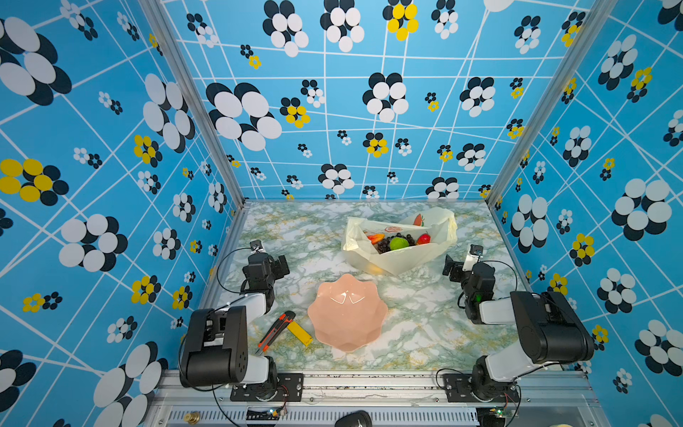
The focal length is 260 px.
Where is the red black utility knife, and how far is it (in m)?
(287, 317), 0.874 m
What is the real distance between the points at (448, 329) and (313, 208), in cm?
73.2
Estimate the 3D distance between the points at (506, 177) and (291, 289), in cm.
99.9
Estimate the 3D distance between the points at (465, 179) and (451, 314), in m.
0.612
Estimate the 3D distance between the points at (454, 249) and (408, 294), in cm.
28.8
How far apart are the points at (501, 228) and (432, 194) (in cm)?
34.4
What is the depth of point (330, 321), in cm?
91.1
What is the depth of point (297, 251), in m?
1.057
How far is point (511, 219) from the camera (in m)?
1.121
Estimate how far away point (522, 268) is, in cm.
105.0
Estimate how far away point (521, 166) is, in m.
1.057
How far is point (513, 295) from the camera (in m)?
0.527
